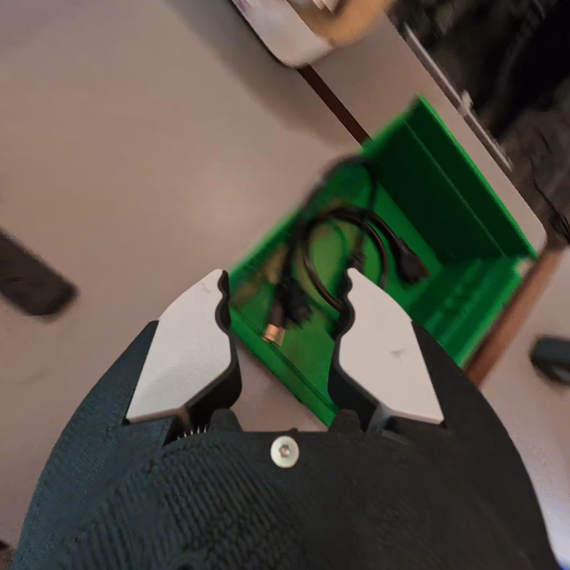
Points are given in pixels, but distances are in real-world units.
Between point column 110, row 75 and point column 451, row 108, how far is it? Tell me briefly. Answer: Around 18.6 in.
Please determine whether point column 451, row 108 is closer to the camera than point column 169, row 124. Yes or no? Answer: no
Based on this photo, what's the distance between point column 169, row 124 and point column 367, row 452? Tell me briefly. Answer: Roughly 13.8 in.
